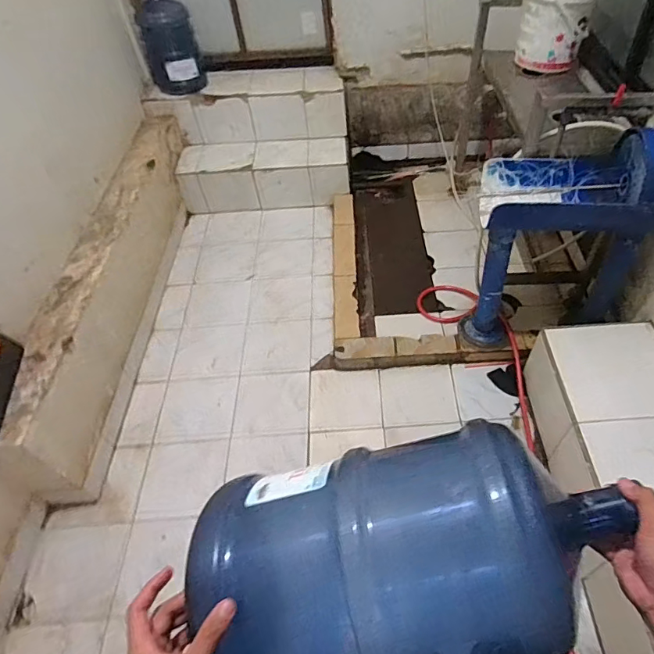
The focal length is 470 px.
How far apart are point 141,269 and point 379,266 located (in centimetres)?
112.6

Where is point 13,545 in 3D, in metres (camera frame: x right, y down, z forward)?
(-0.943, 0.678, 1.534)

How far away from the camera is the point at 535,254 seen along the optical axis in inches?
87.25

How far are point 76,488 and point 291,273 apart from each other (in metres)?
1.292

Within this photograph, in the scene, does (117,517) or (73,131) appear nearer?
(117,517)

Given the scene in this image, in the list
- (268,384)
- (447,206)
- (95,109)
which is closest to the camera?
(268,384)

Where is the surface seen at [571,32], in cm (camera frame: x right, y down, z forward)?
(99.3, -117.3, 188.0)

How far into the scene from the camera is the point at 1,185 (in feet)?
5.572

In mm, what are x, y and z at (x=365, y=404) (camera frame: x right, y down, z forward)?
(162, 306, 1819)

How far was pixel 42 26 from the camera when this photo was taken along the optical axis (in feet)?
6.371

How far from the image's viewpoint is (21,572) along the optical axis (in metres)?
1.532

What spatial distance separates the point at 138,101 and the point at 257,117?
22.57 inches

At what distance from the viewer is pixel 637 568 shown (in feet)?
1.441

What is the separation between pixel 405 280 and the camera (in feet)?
7.772

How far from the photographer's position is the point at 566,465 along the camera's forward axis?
1.406 m

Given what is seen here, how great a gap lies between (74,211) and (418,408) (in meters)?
1.544

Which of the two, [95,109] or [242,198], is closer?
[95,109]

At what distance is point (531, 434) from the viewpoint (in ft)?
5.354

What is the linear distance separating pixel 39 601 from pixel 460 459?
1587 mm

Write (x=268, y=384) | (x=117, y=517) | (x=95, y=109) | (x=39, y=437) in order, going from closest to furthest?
(x=39, y=437) → (x=117, y=517) → (x=268, y=384) → (x=95, y=109)

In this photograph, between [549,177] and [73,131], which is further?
[73,131]

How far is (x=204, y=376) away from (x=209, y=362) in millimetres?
70

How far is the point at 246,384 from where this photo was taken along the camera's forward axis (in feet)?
6.381
